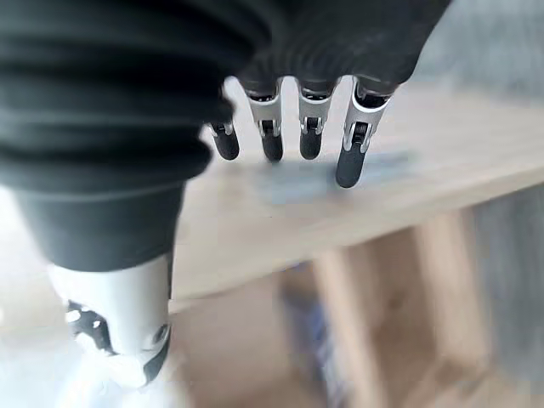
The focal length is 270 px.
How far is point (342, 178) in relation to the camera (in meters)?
0.15

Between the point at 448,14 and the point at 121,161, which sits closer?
the point at 121,161

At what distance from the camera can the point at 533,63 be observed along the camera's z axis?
0.50 m

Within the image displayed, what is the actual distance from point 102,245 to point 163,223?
0.041ft

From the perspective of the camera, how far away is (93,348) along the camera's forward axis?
0.07 m

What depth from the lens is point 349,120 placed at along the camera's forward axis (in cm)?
14.3

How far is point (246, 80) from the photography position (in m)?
0.10

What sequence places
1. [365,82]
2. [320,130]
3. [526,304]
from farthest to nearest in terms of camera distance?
[526,304] > [320,130] > [365,82]

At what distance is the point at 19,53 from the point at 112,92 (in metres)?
0.01

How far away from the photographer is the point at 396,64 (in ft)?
0.28

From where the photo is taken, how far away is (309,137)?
0.517 ft

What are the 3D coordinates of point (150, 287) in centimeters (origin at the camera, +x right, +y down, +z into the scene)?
(-2.7, 1.8, 6.8)

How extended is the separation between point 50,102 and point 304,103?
114 mm

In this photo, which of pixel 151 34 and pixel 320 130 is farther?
pixel 320 130

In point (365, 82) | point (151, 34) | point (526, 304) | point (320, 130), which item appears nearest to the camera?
point (151, 34)

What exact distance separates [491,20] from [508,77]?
0.12 metres

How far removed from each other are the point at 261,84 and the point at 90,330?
10.4 cm

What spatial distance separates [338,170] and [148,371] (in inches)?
5.19

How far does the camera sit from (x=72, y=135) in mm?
43

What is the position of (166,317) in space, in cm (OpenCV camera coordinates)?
(-2.8, 3.1, 8.4)

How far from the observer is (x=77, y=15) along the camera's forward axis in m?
0.04

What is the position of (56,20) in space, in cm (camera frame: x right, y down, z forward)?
(-2.7, -2.7, 3.6)

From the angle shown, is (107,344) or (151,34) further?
(107,344)
